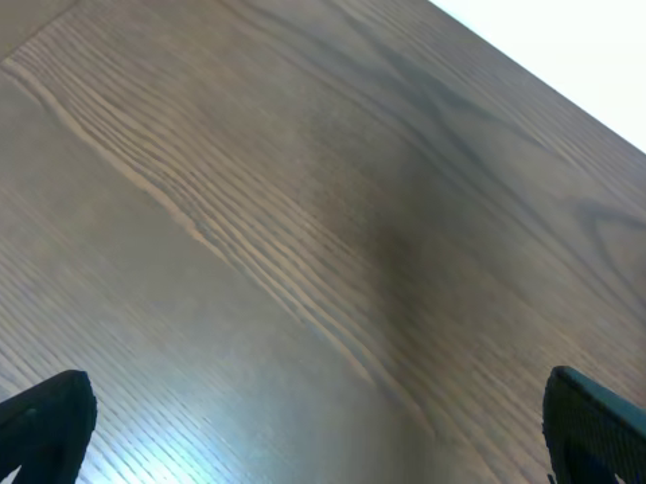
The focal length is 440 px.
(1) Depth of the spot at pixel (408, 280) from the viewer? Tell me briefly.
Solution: About 388 mm.
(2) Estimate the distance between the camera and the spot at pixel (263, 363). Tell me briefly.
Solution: Approximately 354 mm.
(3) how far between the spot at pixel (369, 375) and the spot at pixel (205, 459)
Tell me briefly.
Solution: My estimate is 144 mm.
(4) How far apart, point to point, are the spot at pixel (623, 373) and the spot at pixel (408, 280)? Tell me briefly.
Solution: I'd say 203 mm.
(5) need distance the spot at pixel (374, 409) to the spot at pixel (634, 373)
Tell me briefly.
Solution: Straight line: 233 mm.
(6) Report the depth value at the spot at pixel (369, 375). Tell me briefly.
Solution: About 362 mm from the camera.
